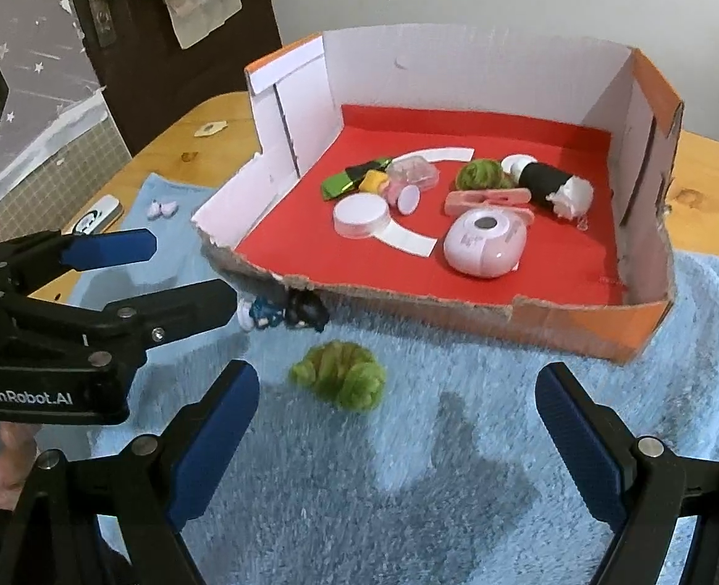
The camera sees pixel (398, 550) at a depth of 13.8 cm.
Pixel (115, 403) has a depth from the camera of 8.5 cm.
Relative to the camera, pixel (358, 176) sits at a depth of 28.5 cm.
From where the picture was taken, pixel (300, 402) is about 19.2 cm away.
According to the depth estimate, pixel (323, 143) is 34.1 cm from the camera.
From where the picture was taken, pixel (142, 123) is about 95.5 cm away.
